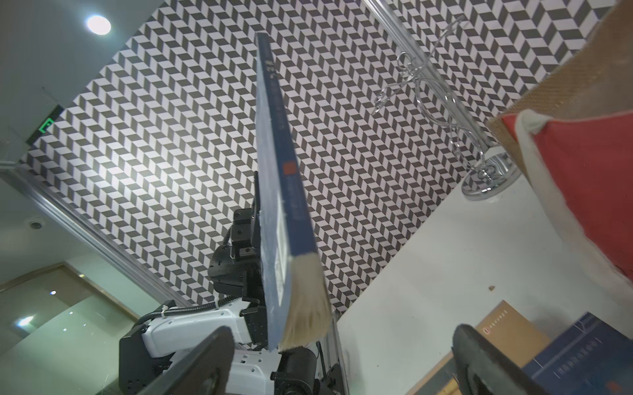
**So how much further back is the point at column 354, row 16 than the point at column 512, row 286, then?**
30.7 cm.

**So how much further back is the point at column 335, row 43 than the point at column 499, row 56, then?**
12.4 cm.

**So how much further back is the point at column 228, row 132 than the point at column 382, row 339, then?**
16.1 cm.

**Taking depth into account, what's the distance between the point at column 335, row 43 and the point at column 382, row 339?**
71.9 cm.

